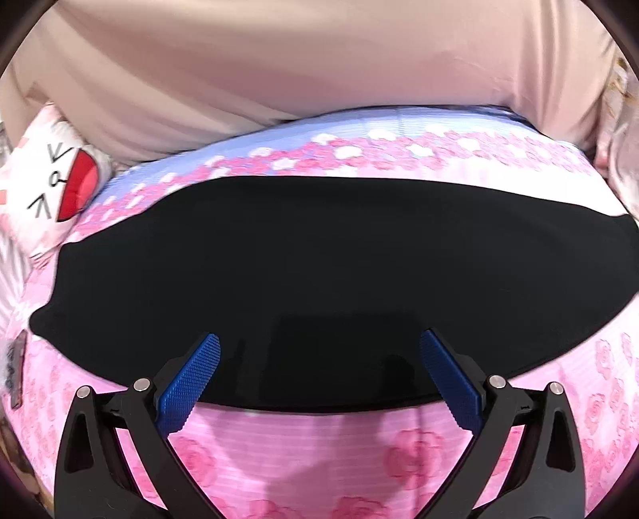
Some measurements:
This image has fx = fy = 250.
<question>Work out how far the pink rose-print bedsheet @ (304, 451) is from the camera's viewpoint. (in cm) No need to be exact. Tell me briefly.</question>
<answer>About 11 cm from the camera.</answer>
<question>camera to the surface at (283, 295) distance pls
(in cm) No need to be exact. Answer in a sentence.</question>
<answer>I'd say 16 cm.</answer>
<question>Which one's further back, the surface at (245, 246) or the surface at (362, 316)? Answer in a sentence.</question>
<answer>It would be the surface at (245, 246).</answer>
<question>Report the depth value at the surface at (405, 121). (in cm) No need to be exact. Answer in a sentence.</question>
<answer>The depth is 35 cm.</answer>
